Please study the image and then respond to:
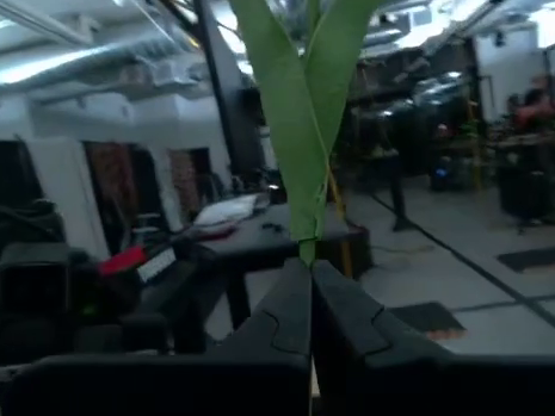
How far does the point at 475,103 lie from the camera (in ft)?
15.682

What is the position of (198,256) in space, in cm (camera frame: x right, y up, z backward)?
(-14.1, -8.8, -69.5)

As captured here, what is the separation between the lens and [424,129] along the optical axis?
16.289 ft

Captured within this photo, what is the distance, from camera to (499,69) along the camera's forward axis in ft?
15.285

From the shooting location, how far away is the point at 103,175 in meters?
4.067

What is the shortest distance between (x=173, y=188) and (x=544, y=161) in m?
4.148

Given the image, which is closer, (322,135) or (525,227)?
(322,135)

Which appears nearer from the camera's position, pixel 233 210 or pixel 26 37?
pixel 233 210

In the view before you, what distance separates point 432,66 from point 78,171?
4.259m

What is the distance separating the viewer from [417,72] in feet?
15.982

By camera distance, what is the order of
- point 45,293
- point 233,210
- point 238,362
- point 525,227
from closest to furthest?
point 238,362 < point 45,293 < point 233,210 < point 525,227

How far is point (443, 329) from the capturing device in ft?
7.421

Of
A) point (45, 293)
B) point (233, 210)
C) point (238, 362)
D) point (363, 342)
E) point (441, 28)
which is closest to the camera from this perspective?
point (238, 362)

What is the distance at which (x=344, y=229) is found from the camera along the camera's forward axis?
81.3 cm

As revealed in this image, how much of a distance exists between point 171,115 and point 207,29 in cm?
431.8

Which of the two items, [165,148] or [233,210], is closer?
[233,210]

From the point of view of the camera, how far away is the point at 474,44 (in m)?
4.700

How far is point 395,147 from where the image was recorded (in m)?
5.046

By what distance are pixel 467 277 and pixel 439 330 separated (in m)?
0.806

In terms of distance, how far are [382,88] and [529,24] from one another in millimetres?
1765

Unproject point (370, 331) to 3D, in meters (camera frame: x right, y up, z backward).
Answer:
(0.016, -0.021, -0.065)

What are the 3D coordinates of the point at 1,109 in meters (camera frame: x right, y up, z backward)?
(-3.103, 1.114, -4.294)

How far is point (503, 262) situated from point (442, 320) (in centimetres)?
99.5
